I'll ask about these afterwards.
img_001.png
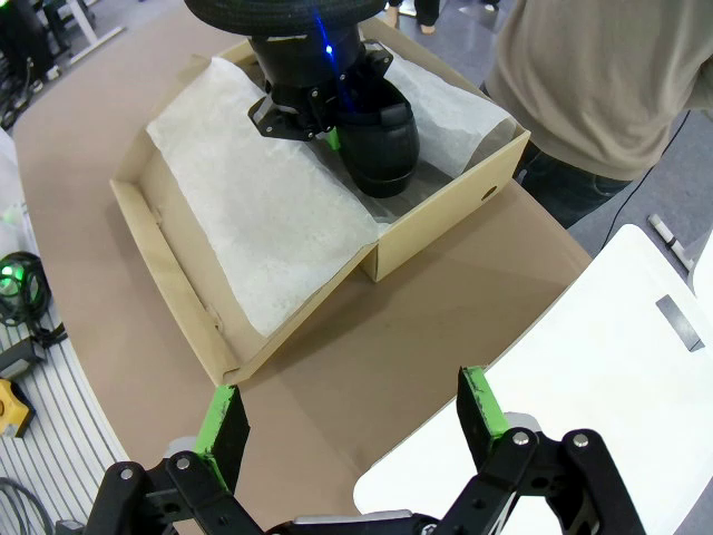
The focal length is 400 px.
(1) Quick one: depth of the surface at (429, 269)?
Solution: Close to 45.8 cm.
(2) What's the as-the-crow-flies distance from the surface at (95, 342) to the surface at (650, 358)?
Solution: 65.4 cm
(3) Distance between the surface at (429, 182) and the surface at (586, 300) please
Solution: The distance is about 21.4 cm.
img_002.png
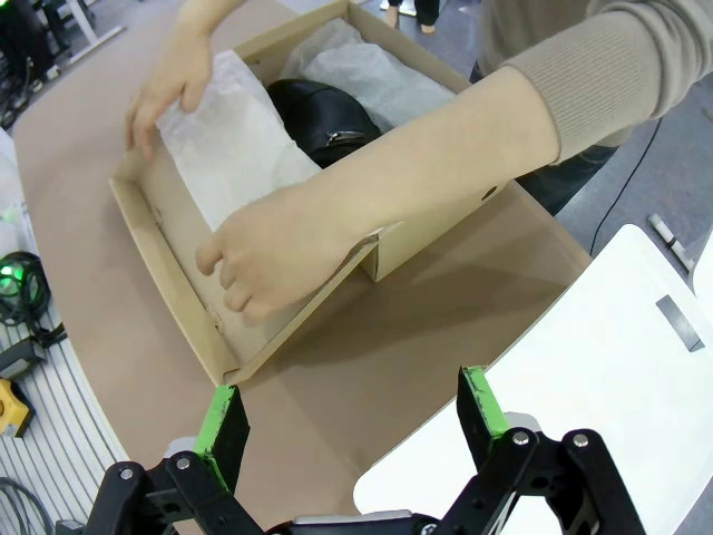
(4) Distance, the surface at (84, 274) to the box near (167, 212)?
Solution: It comes to 15.1 cm.
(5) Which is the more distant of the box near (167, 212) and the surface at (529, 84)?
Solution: My answer is the box near (167, 212).
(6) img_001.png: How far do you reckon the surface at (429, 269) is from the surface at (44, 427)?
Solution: They're about 68.6 cm apart.
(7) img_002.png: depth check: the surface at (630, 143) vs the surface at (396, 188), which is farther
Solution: The farther one is the surface at (630, 143).
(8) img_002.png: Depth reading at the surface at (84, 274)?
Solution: Around 46.5 cm.
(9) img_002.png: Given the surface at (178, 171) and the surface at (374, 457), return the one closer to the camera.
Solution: The surface at (374, 457) sits closer.
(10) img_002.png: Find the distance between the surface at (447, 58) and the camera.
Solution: 187.0 cm, roughly.
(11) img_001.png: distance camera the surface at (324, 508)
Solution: 36.6 cm.
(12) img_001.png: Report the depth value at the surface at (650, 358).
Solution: Somewhere near 34.8 cm.
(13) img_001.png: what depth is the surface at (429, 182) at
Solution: Maybe 43.3 cm.
